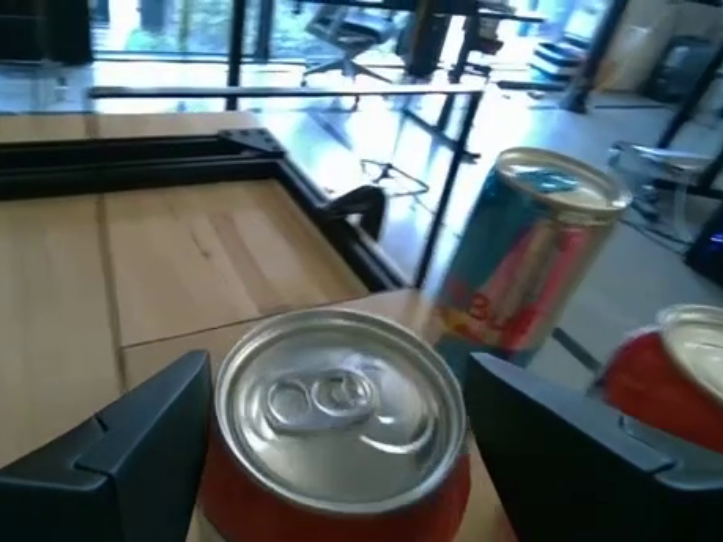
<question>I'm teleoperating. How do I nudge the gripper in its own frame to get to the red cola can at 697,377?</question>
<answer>9.5 centimetres right, then 1.5 centimetres down, then 2.3 centimetres forward.</answer>
